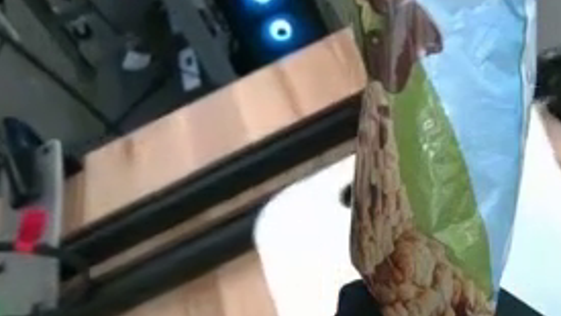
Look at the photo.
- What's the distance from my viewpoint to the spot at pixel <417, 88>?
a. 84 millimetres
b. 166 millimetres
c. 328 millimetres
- a
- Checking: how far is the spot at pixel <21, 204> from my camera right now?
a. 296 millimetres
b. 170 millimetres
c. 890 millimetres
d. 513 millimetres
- d
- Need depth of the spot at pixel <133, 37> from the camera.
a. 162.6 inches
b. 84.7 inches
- b
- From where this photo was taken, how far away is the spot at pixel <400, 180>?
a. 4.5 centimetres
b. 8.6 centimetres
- b
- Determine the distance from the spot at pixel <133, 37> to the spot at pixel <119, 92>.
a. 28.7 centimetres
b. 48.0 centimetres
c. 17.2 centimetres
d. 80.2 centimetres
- a
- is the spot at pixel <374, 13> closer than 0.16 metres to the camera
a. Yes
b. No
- a
